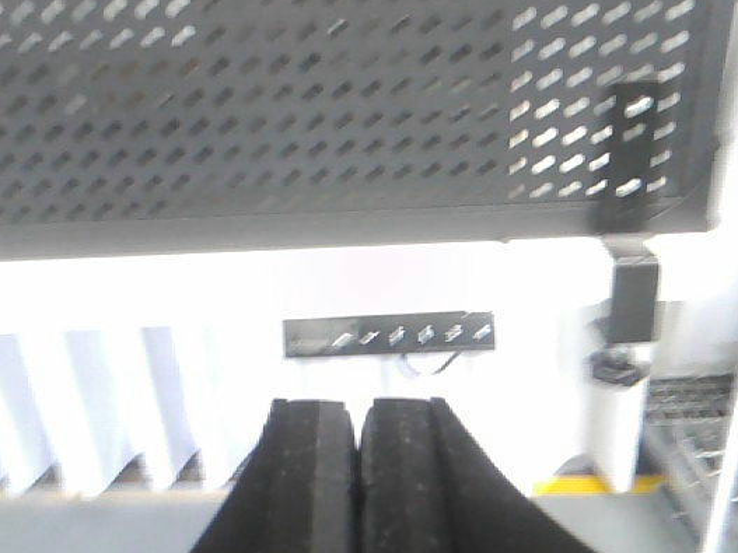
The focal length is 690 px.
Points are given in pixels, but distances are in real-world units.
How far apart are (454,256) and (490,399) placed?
941mm

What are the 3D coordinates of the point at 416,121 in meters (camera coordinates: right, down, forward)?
(0.026, -0.087, 0.385)

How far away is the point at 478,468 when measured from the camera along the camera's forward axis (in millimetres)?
91

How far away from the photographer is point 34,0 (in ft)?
1.169

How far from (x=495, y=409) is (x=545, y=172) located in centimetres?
98.8

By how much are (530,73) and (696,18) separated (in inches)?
3.39

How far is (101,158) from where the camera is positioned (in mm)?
393

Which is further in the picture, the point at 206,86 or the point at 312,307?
the point at 312,307

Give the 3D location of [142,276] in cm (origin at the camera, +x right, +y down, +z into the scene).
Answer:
(-13.7, 0.0, 41.7)

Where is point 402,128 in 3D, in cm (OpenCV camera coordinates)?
(1.9, -8.3, 38.7)

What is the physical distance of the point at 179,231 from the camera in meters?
0.415

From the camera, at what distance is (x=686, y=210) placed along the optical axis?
40.7 cm

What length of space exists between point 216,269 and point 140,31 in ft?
0.456

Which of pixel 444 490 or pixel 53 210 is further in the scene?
pixel 53 210

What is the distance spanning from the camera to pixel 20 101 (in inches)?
14.91

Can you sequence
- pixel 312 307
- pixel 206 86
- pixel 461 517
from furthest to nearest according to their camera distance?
1. pixel 312 307
2. pixel 206 86
3. pixel 461 517

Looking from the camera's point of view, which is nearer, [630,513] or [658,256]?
[658,256]

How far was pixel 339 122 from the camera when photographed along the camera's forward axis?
1.263 ft

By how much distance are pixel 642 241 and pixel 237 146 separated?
23.8 cm

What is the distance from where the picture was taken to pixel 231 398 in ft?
4.469

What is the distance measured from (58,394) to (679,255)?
119.5 cm

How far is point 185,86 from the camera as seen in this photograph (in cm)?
37.5

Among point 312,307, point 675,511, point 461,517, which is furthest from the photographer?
point 675,511
